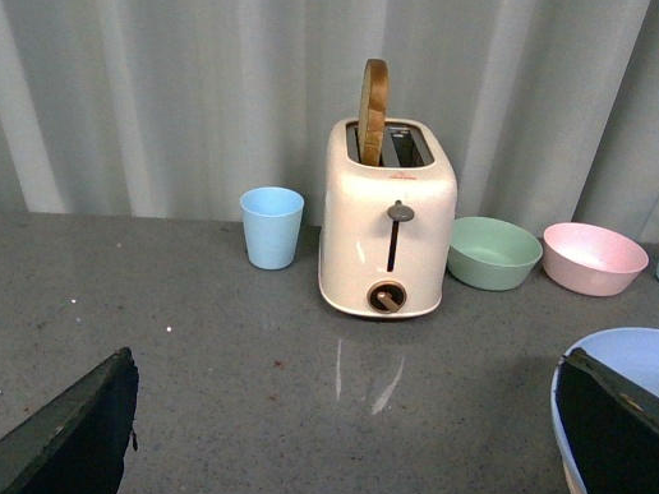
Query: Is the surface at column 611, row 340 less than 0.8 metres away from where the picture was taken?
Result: Yes
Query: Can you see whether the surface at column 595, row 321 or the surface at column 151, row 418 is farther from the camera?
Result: surface at column 595, row 321
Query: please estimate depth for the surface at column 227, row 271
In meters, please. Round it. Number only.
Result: 0.64
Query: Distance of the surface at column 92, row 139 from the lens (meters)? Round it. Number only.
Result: 0.71
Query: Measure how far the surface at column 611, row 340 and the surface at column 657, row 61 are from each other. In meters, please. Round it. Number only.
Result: 0.40
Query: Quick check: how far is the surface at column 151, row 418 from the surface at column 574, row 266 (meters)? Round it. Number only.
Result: 0.51
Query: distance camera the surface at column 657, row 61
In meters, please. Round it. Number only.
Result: 0.63
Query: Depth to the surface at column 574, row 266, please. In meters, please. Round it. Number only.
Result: 0.64
